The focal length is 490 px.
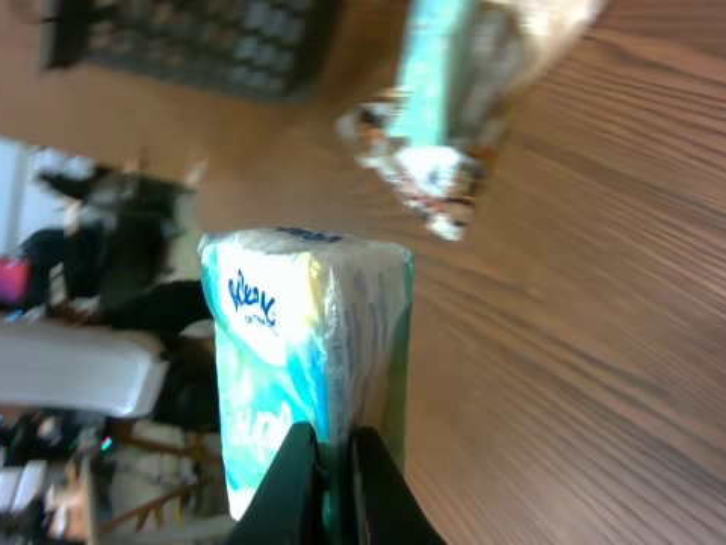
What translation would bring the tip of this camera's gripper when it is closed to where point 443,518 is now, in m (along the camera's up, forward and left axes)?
(-0.147, 0.268, -0.062)

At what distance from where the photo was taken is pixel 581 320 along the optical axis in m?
0.296

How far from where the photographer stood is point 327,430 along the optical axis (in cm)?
8.9

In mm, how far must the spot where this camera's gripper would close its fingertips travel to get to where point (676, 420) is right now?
226

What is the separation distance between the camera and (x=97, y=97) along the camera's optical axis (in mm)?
826

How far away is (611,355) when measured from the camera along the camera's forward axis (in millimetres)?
279

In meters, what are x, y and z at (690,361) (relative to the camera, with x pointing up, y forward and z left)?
(-0.044, 0.248, -0.164)

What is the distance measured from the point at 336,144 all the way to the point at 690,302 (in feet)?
1.255

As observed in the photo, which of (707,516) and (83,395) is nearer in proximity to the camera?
(707,516)

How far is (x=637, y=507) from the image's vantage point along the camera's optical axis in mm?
260

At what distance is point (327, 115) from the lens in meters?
0.563

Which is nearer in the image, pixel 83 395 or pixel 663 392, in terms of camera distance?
pixel 663 392

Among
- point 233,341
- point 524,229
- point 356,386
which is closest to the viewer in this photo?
point 356,386

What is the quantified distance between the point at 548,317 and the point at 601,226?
0.064m

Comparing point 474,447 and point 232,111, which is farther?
point 232,111

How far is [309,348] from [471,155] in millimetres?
291

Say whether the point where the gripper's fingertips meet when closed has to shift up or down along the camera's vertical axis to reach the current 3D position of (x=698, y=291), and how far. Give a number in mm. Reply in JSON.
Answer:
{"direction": "up", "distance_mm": 25}

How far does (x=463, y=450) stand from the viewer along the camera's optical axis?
1.166ft

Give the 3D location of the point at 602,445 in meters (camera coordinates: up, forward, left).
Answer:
(-0.097, 0.277, -0.134)

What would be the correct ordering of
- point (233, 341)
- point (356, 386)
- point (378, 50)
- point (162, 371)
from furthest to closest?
point (378, 50) > point (162, 371) > point (233, 341) > point (356, 386)

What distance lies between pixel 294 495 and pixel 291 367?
0.034 m

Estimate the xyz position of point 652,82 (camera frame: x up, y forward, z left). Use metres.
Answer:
(0.107, 0.277, -0.163)

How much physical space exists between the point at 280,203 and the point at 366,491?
1.936ft

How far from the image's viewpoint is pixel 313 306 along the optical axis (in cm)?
8.9

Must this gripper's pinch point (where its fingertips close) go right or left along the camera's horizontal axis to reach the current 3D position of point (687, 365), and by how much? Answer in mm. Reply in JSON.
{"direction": "right", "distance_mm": 165}

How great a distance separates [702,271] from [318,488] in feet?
0.805

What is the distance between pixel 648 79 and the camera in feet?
0.918
